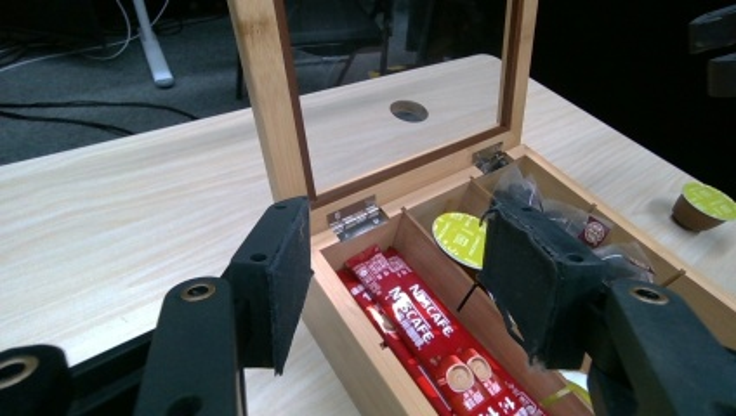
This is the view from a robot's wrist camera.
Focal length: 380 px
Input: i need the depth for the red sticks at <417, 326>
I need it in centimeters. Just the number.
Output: 22.0
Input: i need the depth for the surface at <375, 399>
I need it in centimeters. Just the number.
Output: 20.3
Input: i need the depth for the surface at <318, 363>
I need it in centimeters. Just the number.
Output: 25.5
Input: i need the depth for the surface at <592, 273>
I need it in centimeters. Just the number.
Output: 7.1
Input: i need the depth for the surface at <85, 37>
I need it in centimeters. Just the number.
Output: 142.0
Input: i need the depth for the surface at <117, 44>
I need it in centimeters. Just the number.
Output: 164.5
